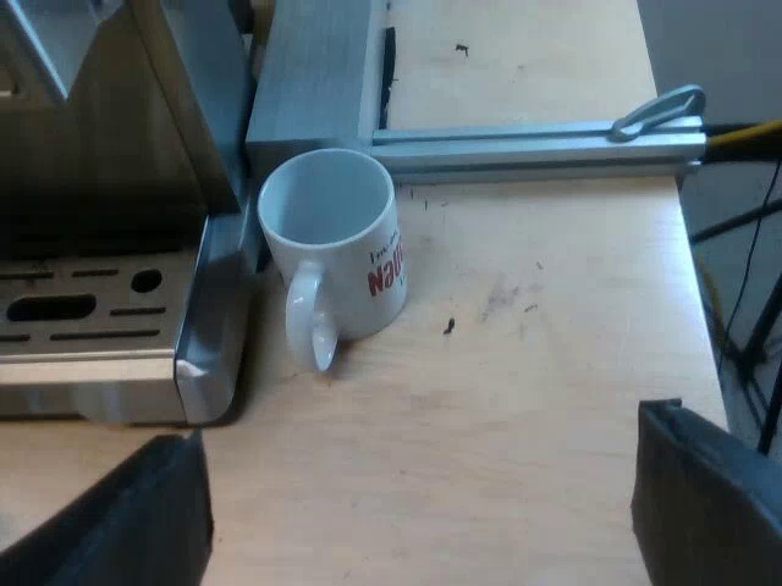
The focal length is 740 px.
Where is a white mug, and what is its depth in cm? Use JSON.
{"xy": [335, 250], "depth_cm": 42.1}
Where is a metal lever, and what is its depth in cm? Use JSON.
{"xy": [660, 109], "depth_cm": 53.7}
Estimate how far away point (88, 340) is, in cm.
44.7
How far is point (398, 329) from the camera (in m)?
0.497
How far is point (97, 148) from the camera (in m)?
0.470
